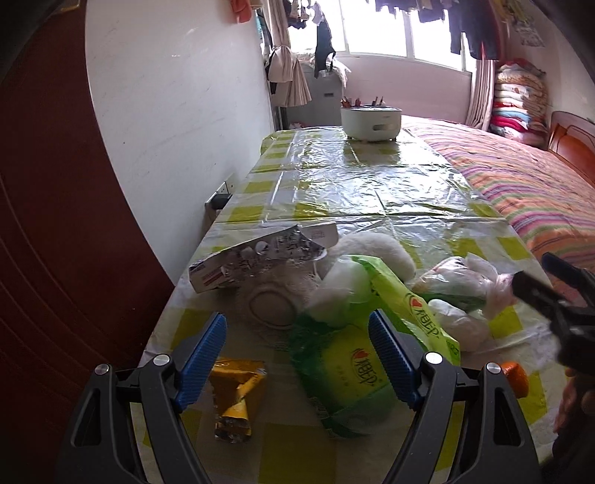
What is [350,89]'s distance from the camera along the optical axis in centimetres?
204.1

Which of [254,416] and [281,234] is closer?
[254,416]

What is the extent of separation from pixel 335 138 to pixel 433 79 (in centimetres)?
242.9

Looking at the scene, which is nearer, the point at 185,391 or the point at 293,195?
the point at 185,391

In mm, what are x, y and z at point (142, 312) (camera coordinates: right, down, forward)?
(-197, 77, 235)

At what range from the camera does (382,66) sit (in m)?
1.789

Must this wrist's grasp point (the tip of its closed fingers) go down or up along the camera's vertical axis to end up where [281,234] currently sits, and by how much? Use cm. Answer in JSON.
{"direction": "up", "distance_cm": 5.1}

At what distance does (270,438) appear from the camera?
131 millimetres

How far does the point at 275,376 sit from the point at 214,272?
4.33 inches

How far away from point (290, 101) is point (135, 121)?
1486 millimetres

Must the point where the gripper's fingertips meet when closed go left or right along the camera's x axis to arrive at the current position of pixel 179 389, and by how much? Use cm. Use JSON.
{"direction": "left", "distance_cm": 4.1}

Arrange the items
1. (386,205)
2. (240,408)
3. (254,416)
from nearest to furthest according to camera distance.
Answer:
(240,408) < (254,416) < (386,205)

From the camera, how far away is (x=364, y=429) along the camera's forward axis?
0.110 metres

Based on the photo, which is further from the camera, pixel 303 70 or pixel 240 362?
pixel 303 70

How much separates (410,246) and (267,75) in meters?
1.660

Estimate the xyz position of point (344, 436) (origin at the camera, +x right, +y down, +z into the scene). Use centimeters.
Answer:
(3.2, 12.5, 11.6)

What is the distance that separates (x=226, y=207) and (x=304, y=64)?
6.199 ft

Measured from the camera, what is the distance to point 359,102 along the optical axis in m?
0.662

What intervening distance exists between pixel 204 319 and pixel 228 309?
0.030 metres

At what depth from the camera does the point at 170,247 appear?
1.688 ft

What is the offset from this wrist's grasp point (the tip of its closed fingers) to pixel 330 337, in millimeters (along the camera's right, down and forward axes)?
(24, 27, 28)

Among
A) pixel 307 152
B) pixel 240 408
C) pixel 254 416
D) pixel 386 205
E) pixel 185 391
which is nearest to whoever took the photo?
pixel 185 391

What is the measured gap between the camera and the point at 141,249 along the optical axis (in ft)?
0.768

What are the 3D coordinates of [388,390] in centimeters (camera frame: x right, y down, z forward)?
(5.5, 8.3, 11.1)

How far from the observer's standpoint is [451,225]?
0.302 metres

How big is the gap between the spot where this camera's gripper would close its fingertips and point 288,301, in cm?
5.5

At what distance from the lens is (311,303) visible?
0.550 feet
